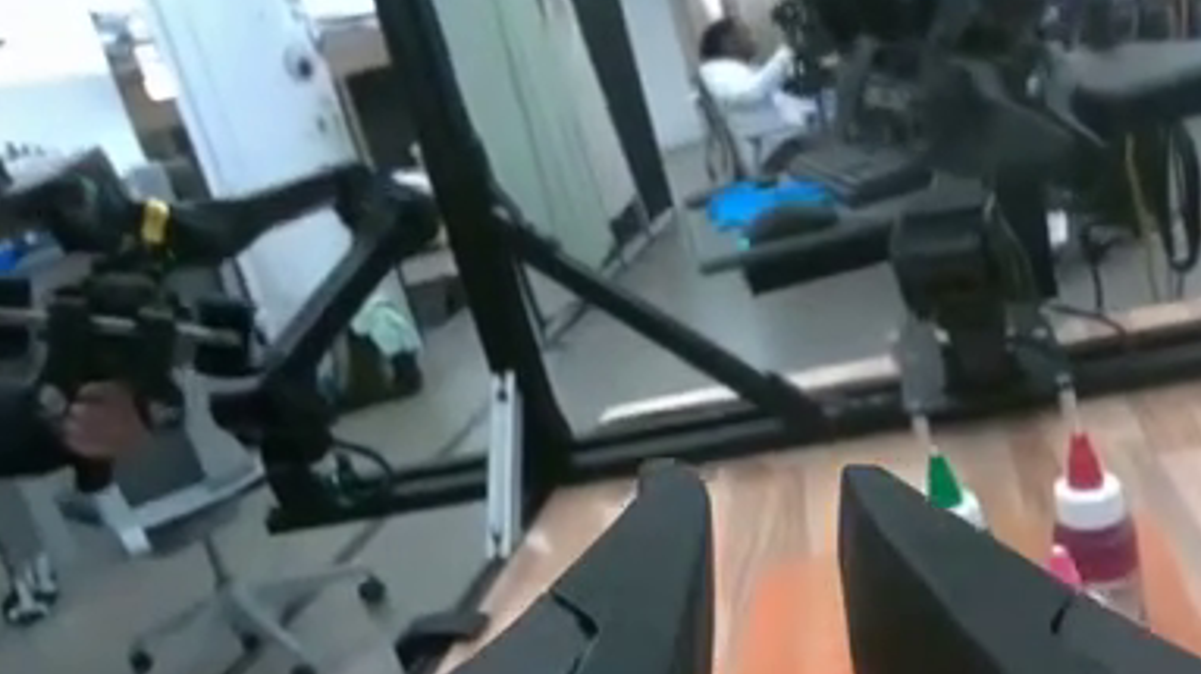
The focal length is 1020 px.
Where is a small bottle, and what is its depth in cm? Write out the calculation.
Location: (1095, 525)
Endpoints: (1055, 541), (1130, 519)
Size in pixels = √((1130 - 1055)² + (541 - 519)²) = 78 px
True size ≈ 3.2 cm
Distance from the camera = focal length · true size / size in pixels = 1020 · 3.2 / 78 = 41.8 cm
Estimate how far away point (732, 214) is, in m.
1.477
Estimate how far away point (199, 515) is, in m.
2.392
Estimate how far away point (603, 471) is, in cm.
85.2
